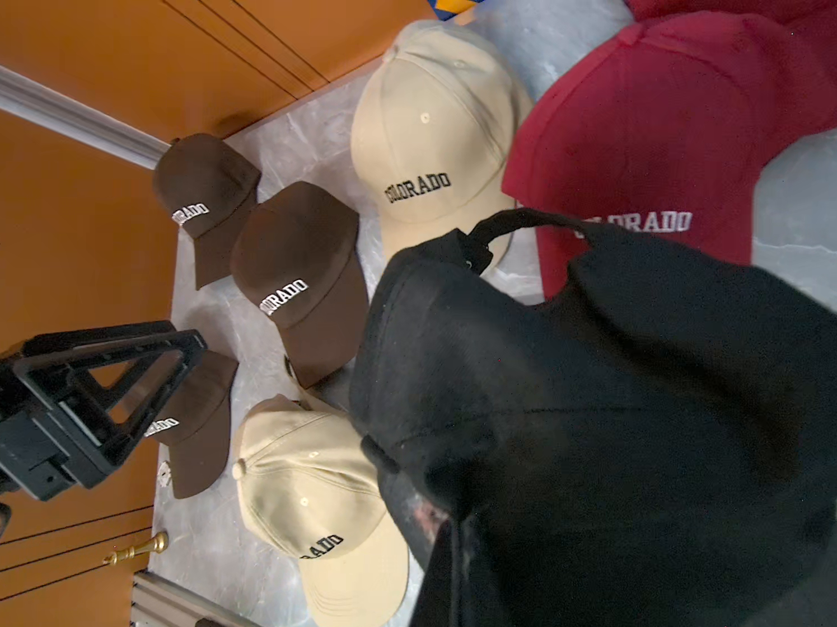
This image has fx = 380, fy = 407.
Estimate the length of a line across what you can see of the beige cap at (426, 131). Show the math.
True size ≈ 19.4 cm
Edge pixels: (352, 158), (528, 96)
Apparent size = sqrt((528 - 352)^2 + (158 - 96)^2) = 187 px
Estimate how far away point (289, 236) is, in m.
0.435
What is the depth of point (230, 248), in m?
0.598
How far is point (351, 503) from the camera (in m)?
0.400
